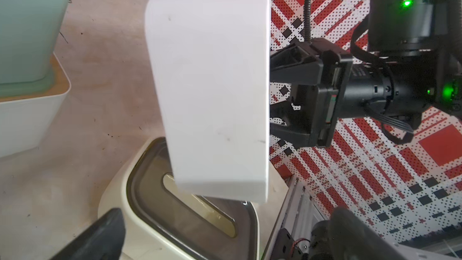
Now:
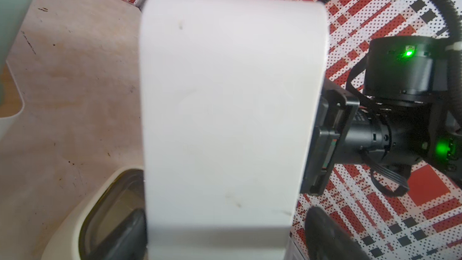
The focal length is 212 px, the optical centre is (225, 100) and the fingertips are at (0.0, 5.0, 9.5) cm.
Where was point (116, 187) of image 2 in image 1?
[149, 154]
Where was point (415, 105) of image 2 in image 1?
[419, 53]
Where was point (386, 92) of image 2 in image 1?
[388, 45]
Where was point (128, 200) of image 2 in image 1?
[160, 164]
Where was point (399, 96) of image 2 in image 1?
[401, 47]
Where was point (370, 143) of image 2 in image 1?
[371, 95]
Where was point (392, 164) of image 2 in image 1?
[400, 114]
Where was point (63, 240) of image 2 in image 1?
[113, 194]
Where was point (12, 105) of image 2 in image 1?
[62, 85]
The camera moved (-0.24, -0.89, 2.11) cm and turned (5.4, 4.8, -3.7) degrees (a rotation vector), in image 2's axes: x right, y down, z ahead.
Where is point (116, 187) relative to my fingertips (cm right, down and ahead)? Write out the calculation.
Same point in image 1: (149, 154)
Lens distortion: small, but non-square pixels can throw off triangulation
Depth ≈ 21.7 cm
Right of the camera ≈ -11.2 cm
Down from the camera ≈ 8.4 cm
From the fingertips = (right, down, depth) - fingertips = (-11.2, 8.4, 21.7) - (0.0, 5.0, 9.5) = (-11.2, 3.4, 12.2) cm
Is that point where the fingertips would close? no
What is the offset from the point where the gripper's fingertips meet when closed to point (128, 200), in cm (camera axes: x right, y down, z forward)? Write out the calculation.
Same point in image 1: (160, 164)
Lens distortion: small, but non-square pixels can throw off triangulation
Depth ≈ 22.1 cm
Right of the camera ≈ -10.2 cm
Down from the camera ≈ 9.8 cm
From the fingertips = (right, down, depth) - fingertips = (-10.2, 9.8, 22.1) - (0.0, 5.0, 9.5) = (-10.2, 4.8, 12.6) cm
Is that point where the fingertips would close? no
